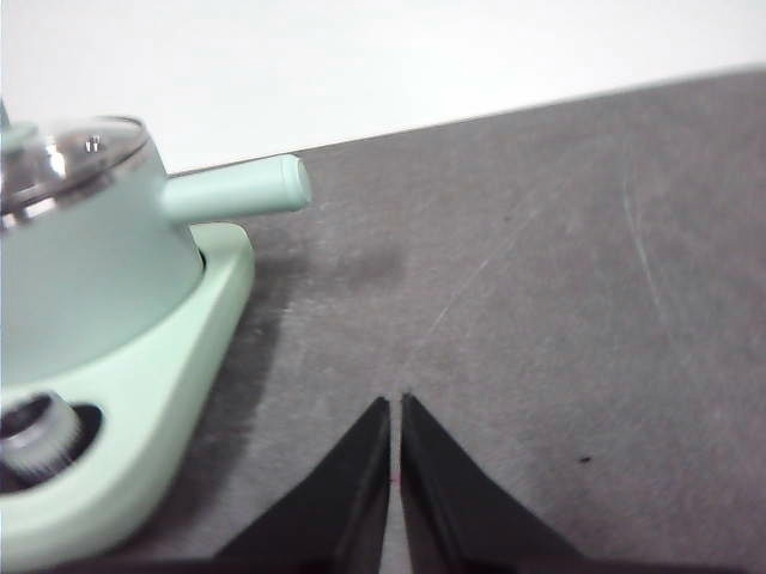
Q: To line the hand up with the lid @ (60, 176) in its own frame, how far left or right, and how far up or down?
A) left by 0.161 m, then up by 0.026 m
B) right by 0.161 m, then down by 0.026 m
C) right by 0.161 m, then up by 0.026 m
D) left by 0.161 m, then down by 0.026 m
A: A) left by 0.161 m, then up by 0.026 m
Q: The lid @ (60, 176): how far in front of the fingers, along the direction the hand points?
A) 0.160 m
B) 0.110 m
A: A) 0.160 m
